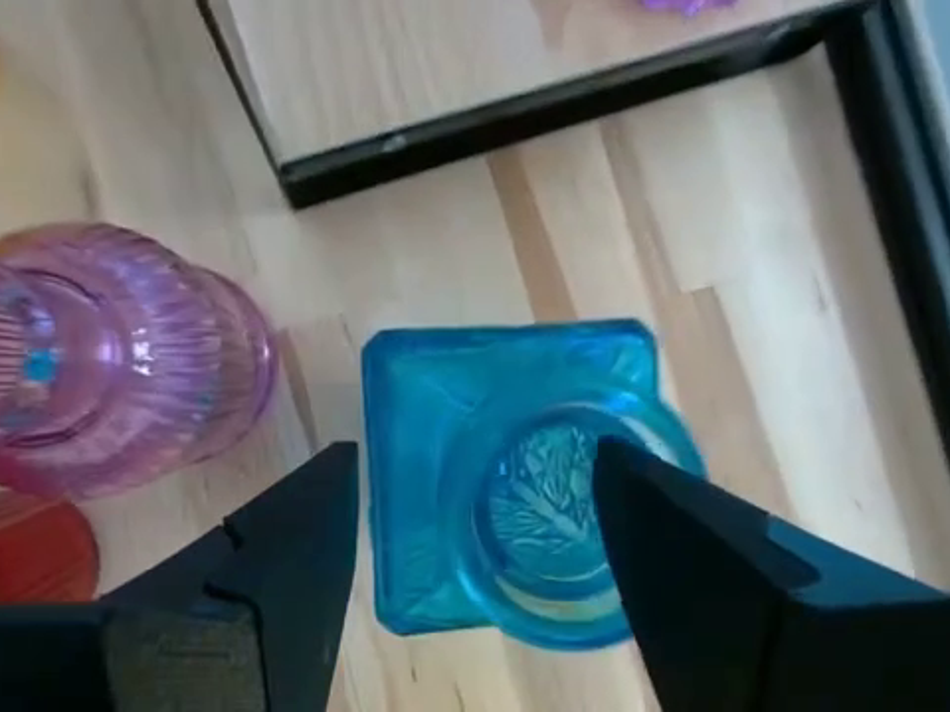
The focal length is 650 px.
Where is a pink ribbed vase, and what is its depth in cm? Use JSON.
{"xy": [62, 356], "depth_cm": 10.3}
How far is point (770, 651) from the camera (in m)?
0.061
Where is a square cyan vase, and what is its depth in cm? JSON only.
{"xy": [493, 402], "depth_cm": 13.3}
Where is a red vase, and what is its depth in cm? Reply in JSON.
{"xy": [0, 550], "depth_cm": 17.1}
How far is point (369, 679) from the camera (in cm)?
22.5
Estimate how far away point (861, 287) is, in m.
0.245
